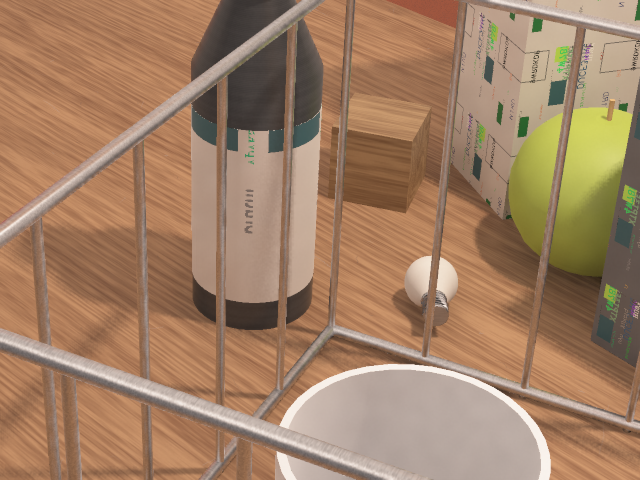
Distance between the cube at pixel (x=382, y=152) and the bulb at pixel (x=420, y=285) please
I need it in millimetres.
99
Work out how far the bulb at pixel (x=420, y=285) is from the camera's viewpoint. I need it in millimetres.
612
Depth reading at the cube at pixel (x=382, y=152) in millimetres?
685
